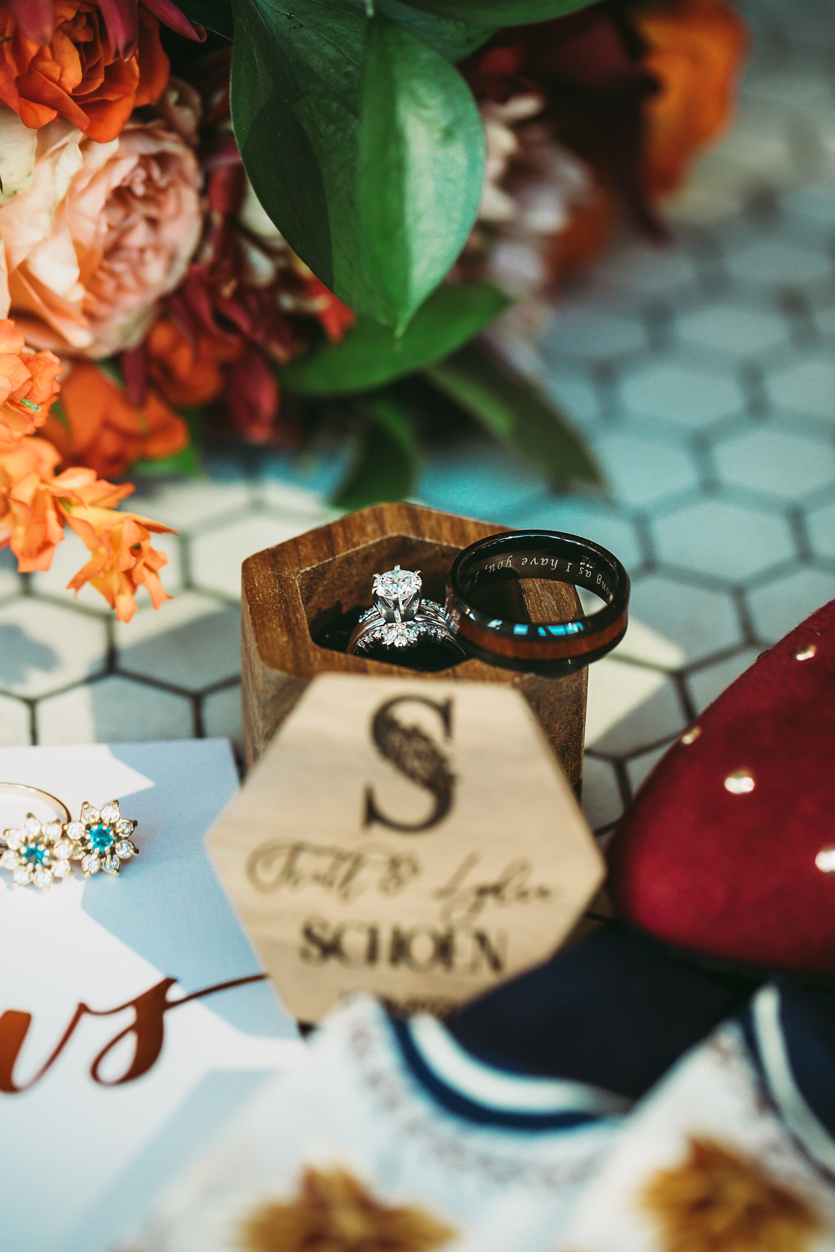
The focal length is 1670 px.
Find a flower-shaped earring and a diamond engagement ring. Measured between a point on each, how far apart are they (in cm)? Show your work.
Flower-shaped earring: at (102, 839), depth ~ 24.3 cm
Diamond engagement ring: at (398, 614), depth ~ 23.5 cm
Gap in the image plane ~ 5.4 cm
Depth gap = 24.3 - 23.5 = 0.8 cm
Straight-line distance = sqrt(gap in the image plane**2 + depth gap**2) = sqrt(5.4**2 + 0.8**2) = 5.5 cm
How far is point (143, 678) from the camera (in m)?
0.299
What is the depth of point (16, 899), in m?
0.240
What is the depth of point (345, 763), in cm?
20.5
